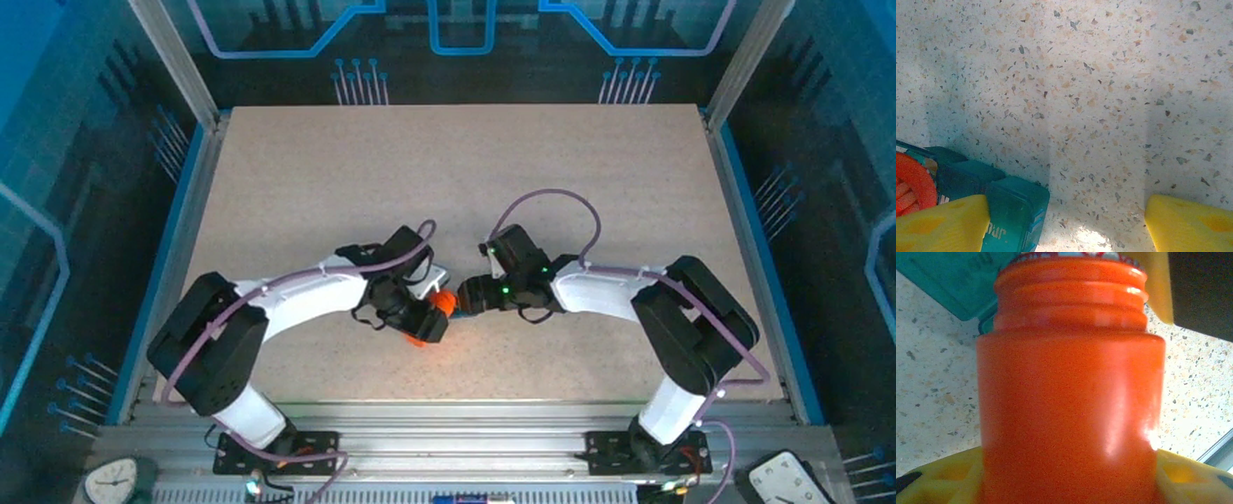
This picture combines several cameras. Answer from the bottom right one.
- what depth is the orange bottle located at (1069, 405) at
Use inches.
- 1.8 in
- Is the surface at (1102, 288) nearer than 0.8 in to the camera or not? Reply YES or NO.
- NO
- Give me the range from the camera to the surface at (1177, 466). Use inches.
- 2.6 in
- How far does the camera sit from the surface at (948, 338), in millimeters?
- 92 mm
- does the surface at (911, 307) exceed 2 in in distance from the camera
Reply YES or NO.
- YES
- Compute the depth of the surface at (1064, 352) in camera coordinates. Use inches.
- 1.7 in
